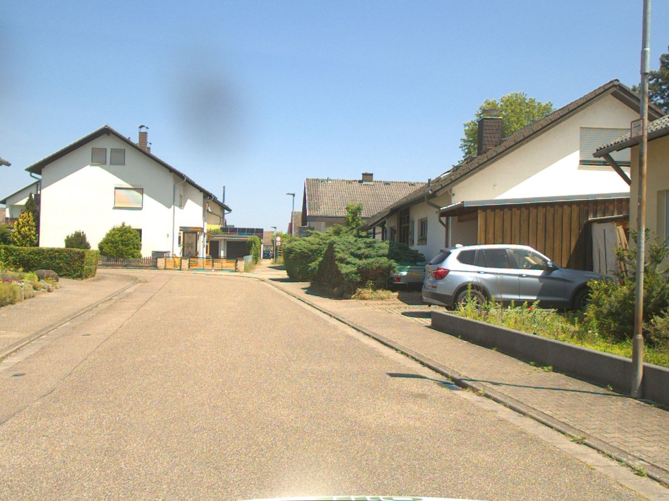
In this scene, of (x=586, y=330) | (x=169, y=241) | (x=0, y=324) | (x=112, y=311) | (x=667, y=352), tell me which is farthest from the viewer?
(x=169, y=241)

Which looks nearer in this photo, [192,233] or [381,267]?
[381,267]

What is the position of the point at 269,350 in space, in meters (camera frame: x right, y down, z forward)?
(-1.00, 1.47, 10.37)

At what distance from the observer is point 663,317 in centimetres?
921

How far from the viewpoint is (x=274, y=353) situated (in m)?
10.2

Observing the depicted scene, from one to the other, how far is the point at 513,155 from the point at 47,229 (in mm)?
36362

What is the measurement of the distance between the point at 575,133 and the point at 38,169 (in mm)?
38130

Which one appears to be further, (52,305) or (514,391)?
(52,305)

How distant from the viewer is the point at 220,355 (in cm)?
974

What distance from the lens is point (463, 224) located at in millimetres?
22300

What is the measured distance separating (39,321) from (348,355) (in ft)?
24.0

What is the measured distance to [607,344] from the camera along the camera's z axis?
9547mm

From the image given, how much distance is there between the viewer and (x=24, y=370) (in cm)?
859

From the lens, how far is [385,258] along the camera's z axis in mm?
22037

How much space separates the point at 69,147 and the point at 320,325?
125 feet

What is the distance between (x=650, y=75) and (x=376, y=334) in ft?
23.0

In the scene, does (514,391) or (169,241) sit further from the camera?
(169,241)

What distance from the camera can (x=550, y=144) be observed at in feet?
73.8

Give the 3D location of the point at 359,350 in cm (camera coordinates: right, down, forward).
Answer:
(41, 155, 1102)

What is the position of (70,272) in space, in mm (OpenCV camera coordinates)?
(-10664, 860, 27205)

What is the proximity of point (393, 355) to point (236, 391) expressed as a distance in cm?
398

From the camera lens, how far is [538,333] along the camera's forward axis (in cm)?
1048

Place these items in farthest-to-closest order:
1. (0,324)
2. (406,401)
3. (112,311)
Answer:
1. (112,311)
2. (0,324)
3. (406,401)
